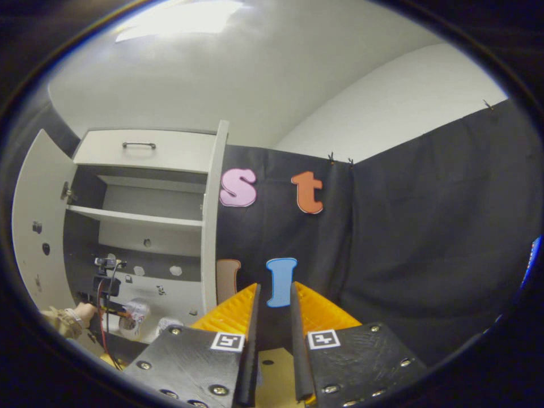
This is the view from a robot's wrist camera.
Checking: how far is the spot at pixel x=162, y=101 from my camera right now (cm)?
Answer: 153.2
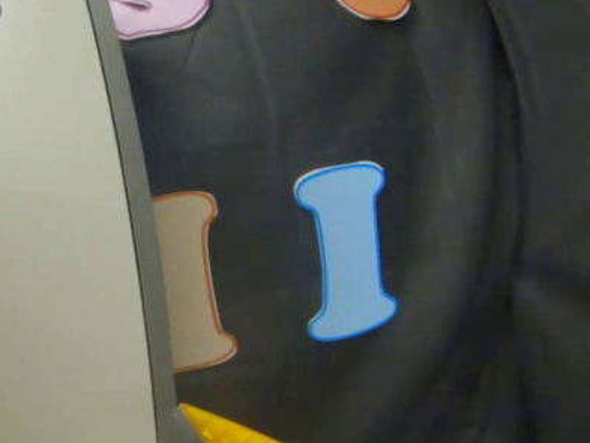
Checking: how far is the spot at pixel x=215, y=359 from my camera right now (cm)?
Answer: 68.2
